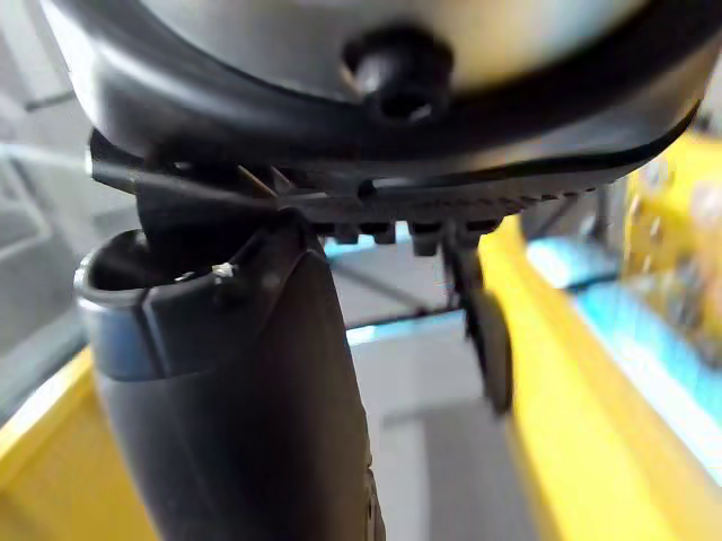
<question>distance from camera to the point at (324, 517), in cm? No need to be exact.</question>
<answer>The point at (324, 517) sits about 7 centimetres away.</answer>
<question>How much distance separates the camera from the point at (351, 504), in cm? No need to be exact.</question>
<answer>I'd say 8 centimetres.</answer>
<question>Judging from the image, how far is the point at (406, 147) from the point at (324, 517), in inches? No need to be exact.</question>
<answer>About 3 inches, straight-line.</answer>
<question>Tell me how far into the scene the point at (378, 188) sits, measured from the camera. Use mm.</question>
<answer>69 millimetres, roughly.</answer>
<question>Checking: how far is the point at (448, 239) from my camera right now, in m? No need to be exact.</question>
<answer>Depth: 0.10 metres.</answer>
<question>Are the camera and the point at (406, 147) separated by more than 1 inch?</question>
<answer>Yes</answer>
